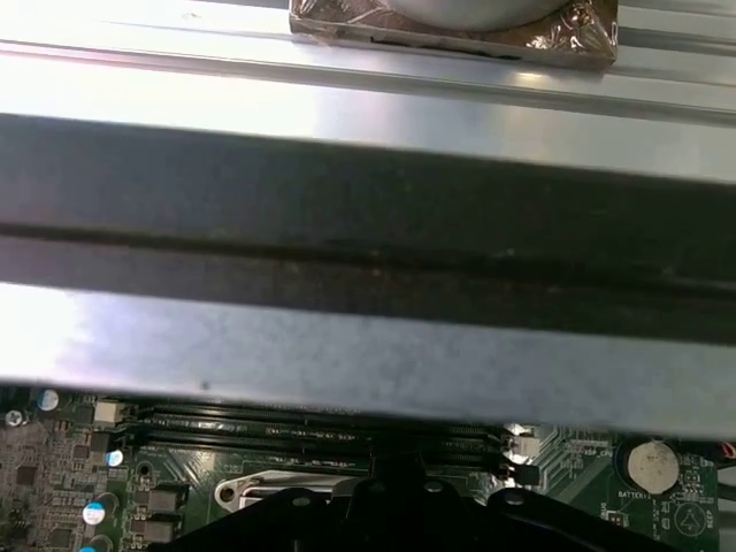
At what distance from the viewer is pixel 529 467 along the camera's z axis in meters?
0.159

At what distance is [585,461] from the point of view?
0.580ft

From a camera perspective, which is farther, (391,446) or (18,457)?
(18,457)

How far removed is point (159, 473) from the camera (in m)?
0.170

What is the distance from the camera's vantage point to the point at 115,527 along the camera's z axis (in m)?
0.166

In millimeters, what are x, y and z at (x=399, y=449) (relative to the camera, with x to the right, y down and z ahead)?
(11, 52, 140)

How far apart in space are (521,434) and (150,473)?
0.452 feet

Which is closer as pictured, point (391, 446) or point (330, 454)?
point (391, 446)

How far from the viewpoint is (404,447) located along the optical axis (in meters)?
0.142

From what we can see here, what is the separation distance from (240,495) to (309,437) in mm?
32

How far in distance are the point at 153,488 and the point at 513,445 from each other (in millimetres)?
131

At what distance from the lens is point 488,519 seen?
102 mm

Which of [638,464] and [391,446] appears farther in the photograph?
[638,464]

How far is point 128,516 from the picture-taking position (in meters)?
0.167

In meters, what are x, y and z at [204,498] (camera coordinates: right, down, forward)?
(-0.060, 0.081, 0.169)

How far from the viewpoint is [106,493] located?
167 mm

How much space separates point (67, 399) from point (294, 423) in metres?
0.083

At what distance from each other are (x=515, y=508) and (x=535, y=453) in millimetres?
62

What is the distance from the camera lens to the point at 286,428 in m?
0.173

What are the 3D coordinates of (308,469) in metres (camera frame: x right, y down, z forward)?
(-0.021, 0.071, 0.171)
